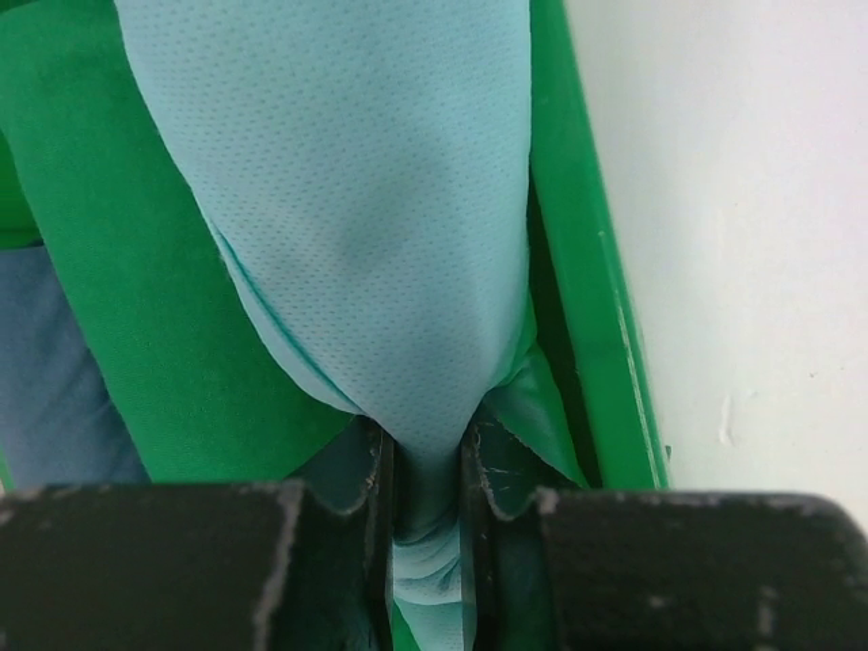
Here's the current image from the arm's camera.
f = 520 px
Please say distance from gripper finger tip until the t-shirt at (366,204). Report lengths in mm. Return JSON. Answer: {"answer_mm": 72}
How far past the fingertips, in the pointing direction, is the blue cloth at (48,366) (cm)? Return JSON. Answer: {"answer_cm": 2.2}
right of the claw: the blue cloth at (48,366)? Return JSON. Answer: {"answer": false}
